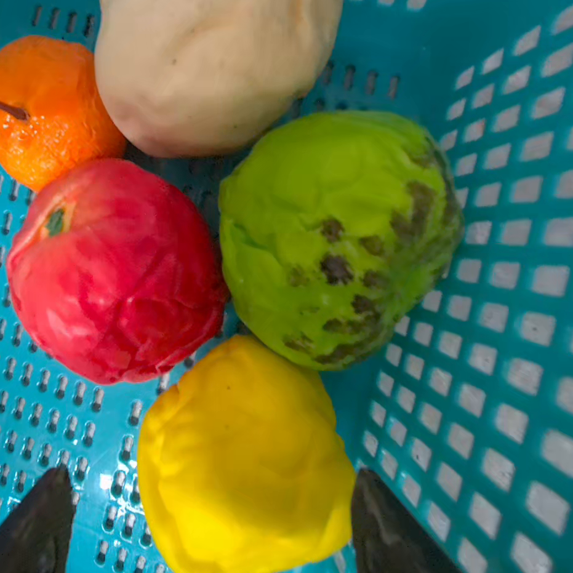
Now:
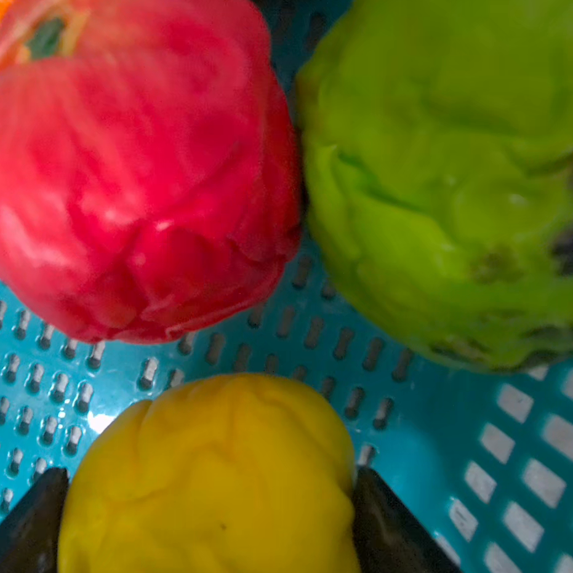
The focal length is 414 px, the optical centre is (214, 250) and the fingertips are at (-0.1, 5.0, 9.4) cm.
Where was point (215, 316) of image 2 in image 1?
[184, 350]
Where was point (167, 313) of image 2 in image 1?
[150, 353]
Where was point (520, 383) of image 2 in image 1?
[387, 370]
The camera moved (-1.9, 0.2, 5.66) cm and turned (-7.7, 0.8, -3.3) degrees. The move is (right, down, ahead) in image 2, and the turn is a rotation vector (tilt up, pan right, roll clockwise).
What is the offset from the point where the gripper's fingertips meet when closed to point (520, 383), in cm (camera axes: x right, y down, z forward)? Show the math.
Same point in image 1: (387, 370)
Lens distortion: small
With the camera's turn undone = (387, 370) rotated by (7.7, -0.8, 3.3) degrees = (370, 320)
Disparity in x = 370 - 520 = -150 px
Pixels from centre = 370 - 214 = 156 px
Depth = (focal length * move right - pixels from centre * move ahead) / disparity = (414 * (-1.9) - 156 * 5.66) / (-150) = (-786.6 - 882.96) / (-150) = -1669.56 / (-150) = 11.1 cm
Right of the camera ~ 8.2 cm
Down from the camera ~ 3.3 cm
From the fingertips = (right, down, depth) - fingertips = (8.2, 3.3, 11.1) - (-0.1, 5.0, 9.4) = (8.3, -1.7, 1.7) cm
Would closing now pinch that exact spot? no
